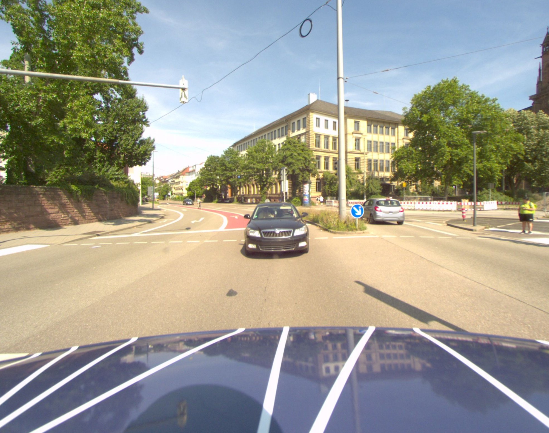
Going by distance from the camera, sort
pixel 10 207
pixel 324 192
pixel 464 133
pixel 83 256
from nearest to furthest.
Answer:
pixel 83 256, pixel 10 207, pixel 464 133, pixel 324 192

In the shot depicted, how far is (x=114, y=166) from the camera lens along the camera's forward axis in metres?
30.3

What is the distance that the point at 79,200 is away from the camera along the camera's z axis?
55.4 ft

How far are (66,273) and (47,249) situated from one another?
494 centimetres

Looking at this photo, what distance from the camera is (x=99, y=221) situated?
18.9 m

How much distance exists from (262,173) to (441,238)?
5372 cm

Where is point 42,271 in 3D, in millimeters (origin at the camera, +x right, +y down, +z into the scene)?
(-5901, 1395, 6893)

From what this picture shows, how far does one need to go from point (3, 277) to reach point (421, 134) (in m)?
49.0

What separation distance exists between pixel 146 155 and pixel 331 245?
29.4 m

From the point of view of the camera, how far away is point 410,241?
889 centimetres

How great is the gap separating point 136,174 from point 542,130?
80935 mm

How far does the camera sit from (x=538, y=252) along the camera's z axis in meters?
7.29

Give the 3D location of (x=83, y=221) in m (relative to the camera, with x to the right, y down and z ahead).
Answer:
(-12.51, 0.27, 17.34)

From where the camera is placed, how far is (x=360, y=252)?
756 cm

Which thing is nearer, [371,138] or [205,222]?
[205,222]

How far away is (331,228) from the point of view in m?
10.9

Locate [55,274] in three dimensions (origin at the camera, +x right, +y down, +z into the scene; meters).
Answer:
(-5.34, 1.40, 6.58)

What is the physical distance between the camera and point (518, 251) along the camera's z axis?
7373 millimetres

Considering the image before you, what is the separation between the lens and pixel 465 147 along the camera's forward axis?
117 ft

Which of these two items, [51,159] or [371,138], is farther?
[371,138]

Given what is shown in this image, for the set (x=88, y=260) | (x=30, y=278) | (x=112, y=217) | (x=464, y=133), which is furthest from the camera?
(x=464, y=133)

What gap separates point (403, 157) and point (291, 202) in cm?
2148

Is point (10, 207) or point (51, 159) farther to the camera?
point (51, 159)
